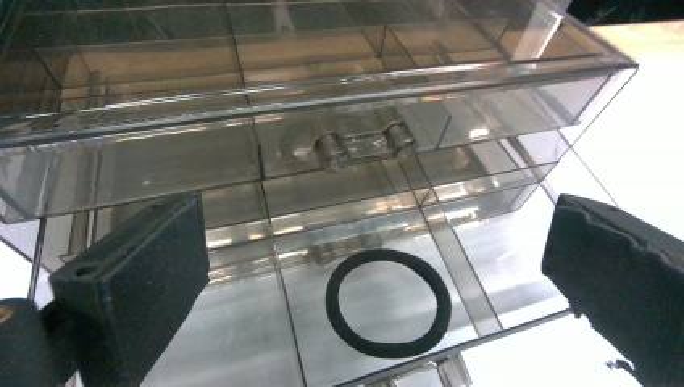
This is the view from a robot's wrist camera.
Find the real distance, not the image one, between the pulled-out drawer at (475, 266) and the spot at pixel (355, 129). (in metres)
0.122 m
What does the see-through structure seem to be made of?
Clear plastic
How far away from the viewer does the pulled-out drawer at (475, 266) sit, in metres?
0.197 m
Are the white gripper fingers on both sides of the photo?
Yes, but they're black, not white.
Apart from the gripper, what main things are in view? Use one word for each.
drawers, ring
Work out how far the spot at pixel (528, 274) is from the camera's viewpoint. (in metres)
0.197 m
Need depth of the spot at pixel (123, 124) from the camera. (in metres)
0.094 m
